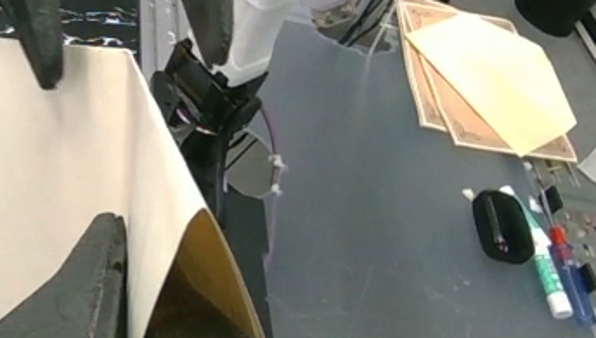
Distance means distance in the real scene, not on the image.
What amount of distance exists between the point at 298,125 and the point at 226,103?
0.216 metres

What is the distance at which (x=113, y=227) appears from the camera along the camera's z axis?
0.128m

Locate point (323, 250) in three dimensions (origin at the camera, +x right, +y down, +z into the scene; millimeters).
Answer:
(21, 82, 786)

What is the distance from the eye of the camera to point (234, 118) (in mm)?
697

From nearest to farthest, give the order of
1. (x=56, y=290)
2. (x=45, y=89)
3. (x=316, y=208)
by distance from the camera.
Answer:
(x=56, y=290), (x=45, y=89), (x=316, y=208)

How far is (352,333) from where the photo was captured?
74.0 cm

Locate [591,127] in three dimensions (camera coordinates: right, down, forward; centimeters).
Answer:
(92.2, -13.9, 266.0)

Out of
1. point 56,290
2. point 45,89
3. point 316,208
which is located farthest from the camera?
point 316,208

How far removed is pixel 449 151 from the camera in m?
0.979

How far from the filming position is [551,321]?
0.872m

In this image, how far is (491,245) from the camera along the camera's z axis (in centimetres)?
88.5

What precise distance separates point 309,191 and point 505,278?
23.4 cm

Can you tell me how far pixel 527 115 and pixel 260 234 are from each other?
470 mm

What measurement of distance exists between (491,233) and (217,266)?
2.690 ft

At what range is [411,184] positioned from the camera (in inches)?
35.75

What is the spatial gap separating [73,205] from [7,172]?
0.023 m

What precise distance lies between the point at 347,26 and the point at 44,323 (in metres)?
0.960

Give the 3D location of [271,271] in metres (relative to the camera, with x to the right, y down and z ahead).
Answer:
(-0.029, 0.098, 0.739)

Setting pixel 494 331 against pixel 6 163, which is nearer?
pixel 6 163

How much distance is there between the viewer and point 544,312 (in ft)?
2.868

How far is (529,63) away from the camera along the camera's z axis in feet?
3.659

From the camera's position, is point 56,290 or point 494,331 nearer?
point 56,290
